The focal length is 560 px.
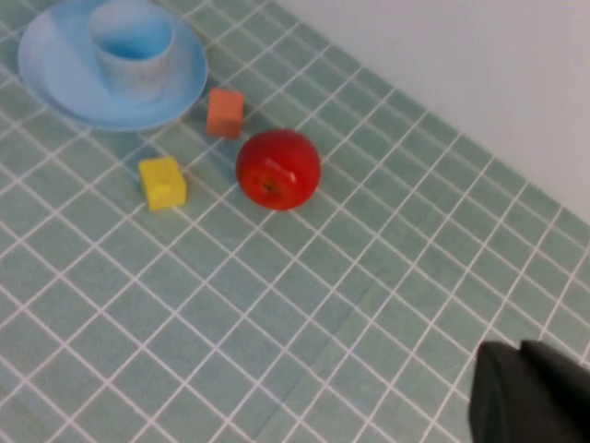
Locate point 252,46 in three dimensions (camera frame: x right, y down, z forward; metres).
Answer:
(-0.042, -0.214, 0.661)

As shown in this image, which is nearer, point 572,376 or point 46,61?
point 572,376

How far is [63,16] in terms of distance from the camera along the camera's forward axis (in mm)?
604

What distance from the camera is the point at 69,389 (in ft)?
1.496

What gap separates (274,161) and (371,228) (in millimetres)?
141

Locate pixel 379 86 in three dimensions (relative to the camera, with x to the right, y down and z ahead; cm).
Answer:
(11.1, -17.2, 67.9)

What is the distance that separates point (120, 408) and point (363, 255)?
27.3 centimetres

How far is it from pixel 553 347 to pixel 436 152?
246 millimetres

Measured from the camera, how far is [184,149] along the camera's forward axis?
0.577 m

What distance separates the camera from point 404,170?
0.634 meters

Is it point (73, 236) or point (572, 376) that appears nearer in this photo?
point (572, 376)

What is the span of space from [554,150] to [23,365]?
1.851 feet

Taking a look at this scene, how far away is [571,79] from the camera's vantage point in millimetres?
546

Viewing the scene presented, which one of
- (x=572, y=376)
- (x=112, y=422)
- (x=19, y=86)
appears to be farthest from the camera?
(x=19, y=86)

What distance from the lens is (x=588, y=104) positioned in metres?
0.553

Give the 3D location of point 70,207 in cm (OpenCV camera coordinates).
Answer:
(-20.2, -1.9, 52.3)

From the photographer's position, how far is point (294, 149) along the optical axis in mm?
523

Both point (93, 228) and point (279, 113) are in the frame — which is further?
point (279, 113)

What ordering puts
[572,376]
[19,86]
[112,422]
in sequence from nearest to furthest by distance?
[572,376], [112,422], [19,86]

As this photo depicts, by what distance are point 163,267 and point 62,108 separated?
19.5 centimetres

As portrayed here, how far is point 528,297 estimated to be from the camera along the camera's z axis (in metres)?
0.599

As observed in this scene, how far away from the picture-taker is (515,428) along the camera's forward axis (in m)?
0.078

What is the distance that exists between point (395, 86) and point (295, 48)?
0.429 feet
